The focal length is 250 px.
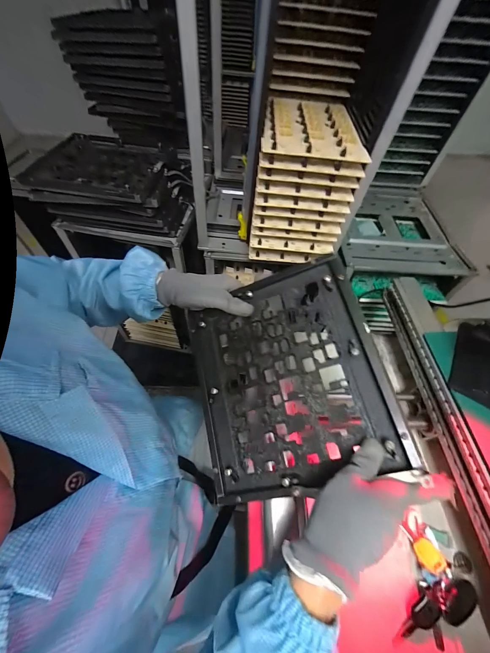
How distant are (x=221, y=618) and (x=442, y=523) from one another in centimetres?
37.2

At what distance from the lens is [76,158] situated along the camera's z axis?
1.887ft

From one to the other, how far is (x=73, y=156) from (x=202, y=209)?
33.0 centimetres

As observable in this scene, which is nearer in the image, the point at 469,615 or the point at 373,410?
the point at 373,410

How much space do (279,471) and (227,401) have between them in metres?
0.107

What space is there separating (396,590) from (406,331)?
0.392m

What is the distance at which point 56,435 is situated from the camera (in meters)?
0.192

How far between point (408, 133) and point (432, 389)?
2.367ft

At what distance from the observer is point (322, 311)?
13.18 inches

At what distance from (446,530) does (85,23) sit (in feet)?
4.315

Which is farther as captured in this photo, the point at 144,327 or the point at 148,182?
the point at 144,327

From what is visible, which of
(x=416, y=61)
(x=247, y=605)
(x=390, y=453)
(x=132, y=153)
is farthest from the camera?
(x=132, y=153)

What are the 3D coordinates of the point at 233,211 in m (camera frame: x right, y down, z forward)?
(-0.031, -0.324, 0.715)

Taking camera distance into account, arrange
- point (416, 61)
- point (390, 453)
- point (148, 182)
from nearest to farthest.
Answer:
point (390, 453), point (416, 61), point (148, 182)

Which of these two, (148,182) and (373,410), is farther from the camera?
(148,182)

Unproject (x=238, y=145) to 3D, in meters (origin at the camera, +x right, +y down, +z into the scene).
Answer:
(-0.025, -0.653, 0.919)

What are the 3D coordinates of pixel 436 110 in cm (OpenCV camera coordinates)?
(49.4, -55.8, 65.7)

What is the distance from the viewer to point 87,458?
0.209m

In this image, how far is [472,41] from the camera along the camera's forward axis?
55.3 centimetres

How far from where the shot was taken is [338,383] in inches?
12.18

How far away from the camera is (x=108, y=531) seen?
20.4cm

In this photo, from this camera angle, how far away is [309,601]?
0.644ft

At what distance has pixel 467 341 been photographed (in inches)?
17.43
